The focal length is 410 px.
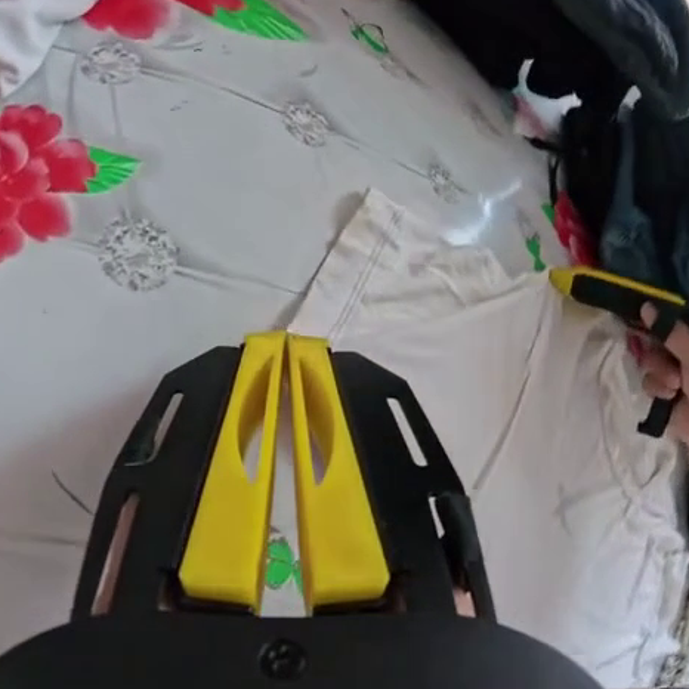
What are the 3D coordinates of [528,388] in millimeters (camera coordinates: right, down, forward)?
(137, 32, 296)

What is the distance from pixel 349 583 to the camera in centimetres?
6.2

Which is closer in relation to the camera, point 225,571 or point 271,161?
point 225,571

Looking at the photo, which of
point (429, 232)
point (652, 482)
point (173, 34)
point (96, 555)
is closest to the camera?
point (96, 555)

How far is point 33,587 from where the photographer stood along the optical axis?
0.343 ft

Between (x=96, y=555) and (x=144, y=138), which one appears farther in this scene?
(x=144, y=138)

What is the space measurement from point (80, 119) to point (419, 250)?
0.204m

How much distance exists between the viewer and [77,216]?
0.476 feet

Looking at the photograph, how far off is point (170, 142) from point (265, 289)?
0.087 meters

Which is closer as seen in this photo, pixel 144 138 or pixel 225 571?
pixel 225 571

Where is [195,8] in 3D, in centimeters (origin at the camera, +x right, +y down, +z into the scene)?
(-8.8, -21.6, 20.4)

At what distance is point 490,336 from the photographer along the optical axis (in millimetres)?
283

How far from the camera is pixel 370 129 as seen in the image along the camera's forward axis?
26.4 cm

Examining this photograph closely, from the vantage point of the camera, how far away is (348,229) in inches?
9.01

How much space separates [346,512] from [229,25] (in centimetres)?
28.5

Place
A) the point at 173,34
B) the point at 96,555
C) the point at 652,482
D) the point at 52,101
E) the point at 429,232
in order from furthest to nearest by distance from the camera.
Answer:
the point at 652,482 → the point at 429,232 → the point at 173,34 → the point at 52,101 → the point at 96,555

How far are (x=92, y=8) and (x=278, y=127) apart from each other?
0.136 meters

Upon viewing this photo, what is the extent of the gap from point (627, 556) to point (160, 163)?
542mm

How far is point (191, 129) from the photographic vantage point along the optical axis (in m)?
0.185

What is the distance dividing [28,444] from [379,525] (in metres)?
0.125

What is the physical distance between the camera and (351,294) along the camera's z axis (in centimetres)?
21.9

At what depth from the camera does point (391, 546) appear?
0.068m

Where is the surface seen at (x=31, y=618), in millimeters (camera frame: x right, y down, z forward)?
(-106, 98, 101)
